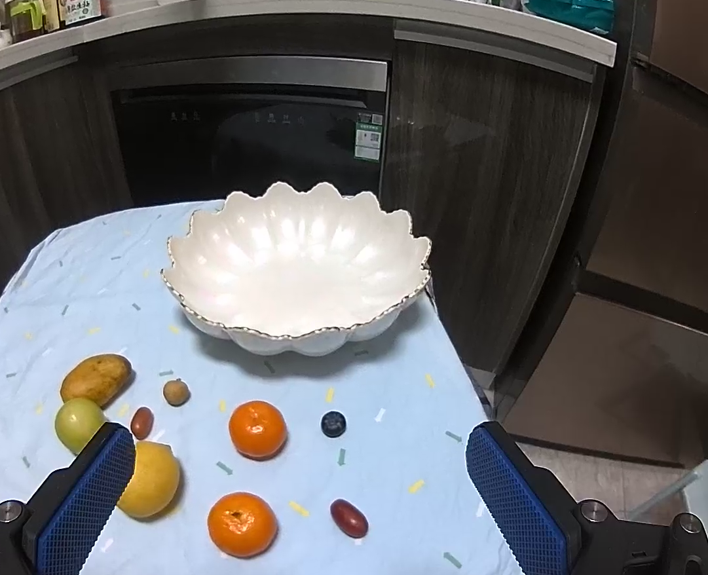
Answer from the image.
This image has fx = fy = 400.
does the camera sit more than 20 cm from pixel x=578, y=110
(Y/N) Y
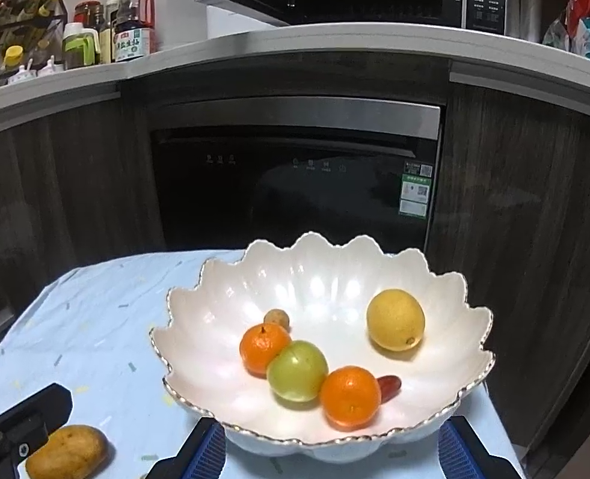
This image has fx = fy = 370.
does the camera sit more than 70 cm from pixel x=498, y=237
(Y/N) N
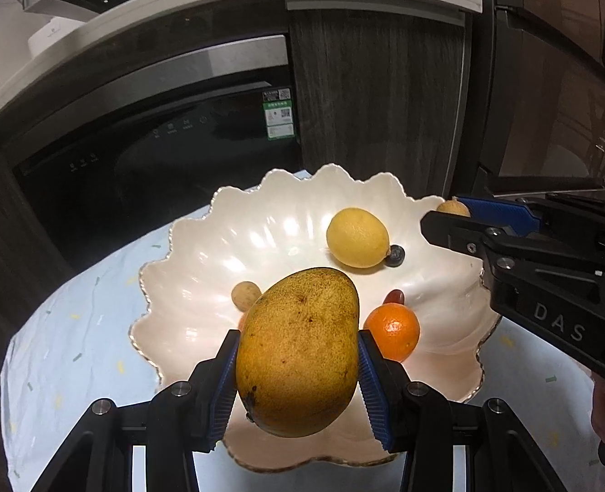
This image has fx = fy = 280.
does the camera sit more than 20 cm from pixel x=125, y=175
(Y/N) Y
